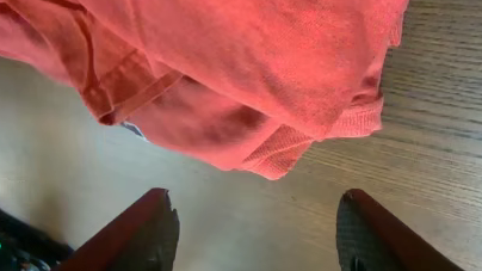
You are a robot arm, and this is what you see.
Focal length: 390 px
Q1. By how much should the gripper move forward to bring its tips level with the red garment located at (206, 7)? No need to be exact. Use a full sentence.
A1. The approach-axis offset between the TCP and the red garment located at (206, 7) is 0.07 m.

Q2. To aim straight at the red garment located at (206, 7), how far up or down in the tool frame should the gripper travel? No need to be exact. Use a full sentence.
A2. For the arm to point straight at the red garment located at (206, 7), its up/down shift in the gripper's own frame is 0.05 m up.

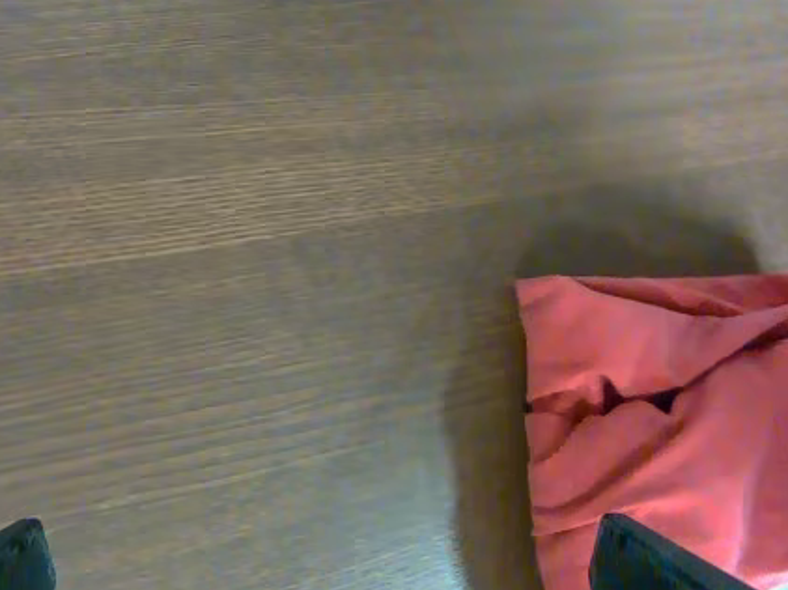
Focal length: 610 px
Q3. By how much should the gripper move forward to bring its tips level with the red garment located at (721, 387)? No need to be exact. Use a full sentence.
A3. The approach-axis offset between the TCP and the red garment located at (721, 387) is 0.16 m.

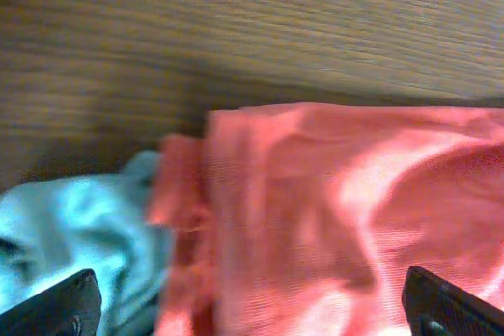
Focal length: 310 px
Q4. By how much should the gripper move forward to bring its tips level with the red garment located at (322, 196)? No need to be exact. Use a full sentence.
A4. The approach-axis offset between the TCP and the red garment located at (322, 196) is 0.04 m.

